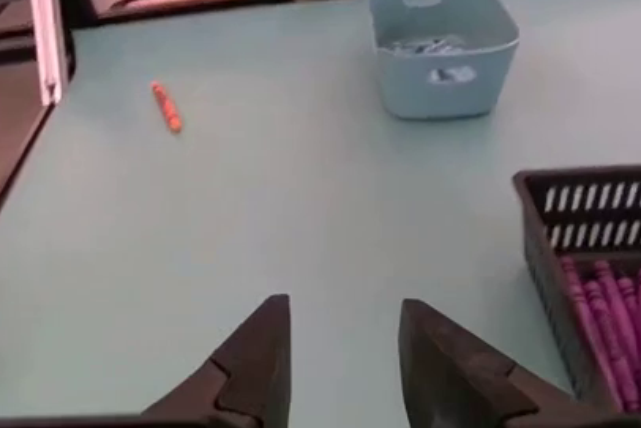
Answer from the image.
Query: For the part of the pale blue bin located at (423, 5) to be kept by the crop, which half of the frame should be trimmed off, right or left?
Result: left
Query: To drag the pale blue bin located at (423, 5) toward the centre of the photo, which way should it be pulled, right or left?
Result: left
